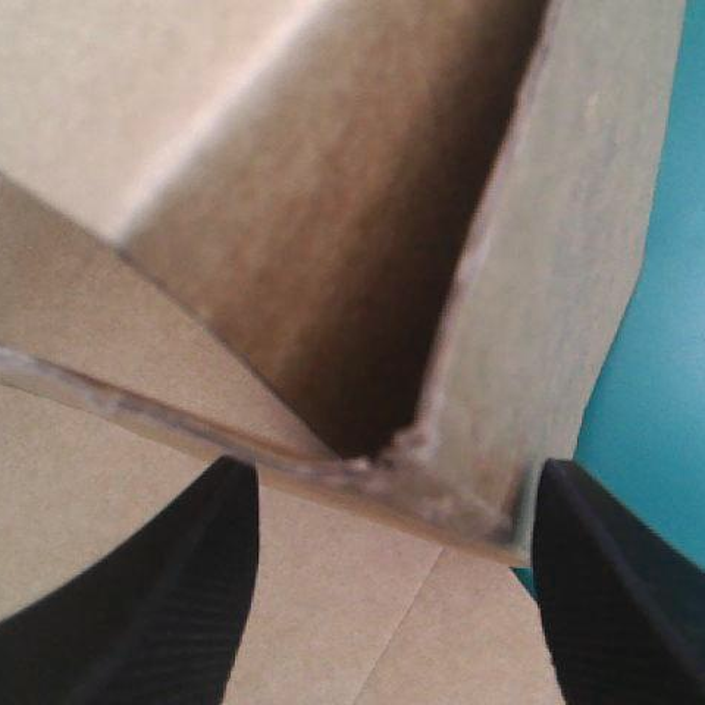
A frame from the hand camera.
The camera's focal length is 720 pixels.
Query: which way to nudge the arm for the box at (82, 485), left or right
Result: left
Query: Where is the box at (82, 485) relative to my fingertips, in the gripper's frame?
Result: left by 5.2 inches, then down by 4.0 inches, then forward by 6.3 inches
